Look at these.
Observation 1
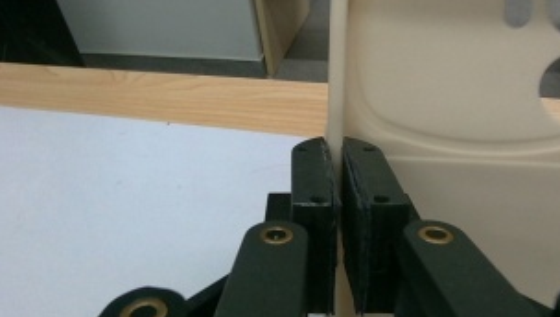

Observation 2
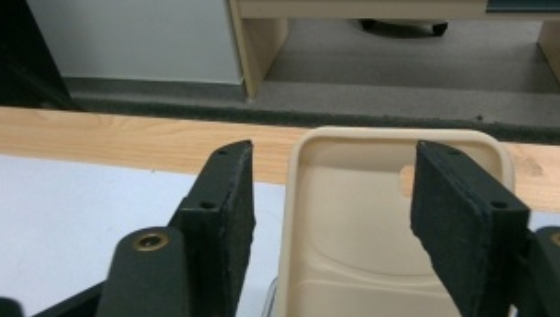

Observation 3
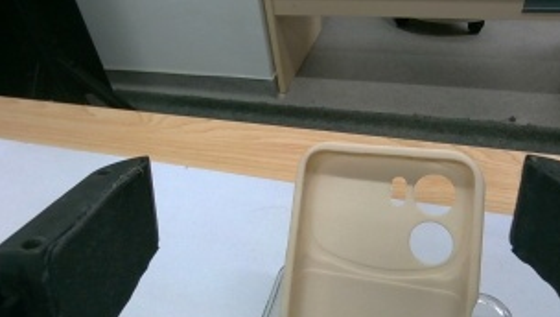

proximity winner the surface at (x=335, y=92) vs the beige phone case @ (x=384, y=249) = beige phone case @ (x=384, y=249)
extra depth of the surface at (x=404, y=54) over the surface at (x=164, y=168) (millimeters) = 1324
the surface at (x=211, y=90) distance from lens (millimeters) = 1650
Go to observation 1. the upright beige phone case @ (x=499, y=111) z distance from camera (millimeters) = 116
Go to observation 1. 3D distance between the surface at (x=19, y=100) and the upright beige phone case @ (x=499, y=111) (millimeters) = 417
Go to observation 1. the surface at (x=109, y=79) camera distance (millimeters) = 397
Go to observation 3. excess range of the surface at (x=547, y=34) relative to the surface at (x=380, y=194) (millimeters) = 1484
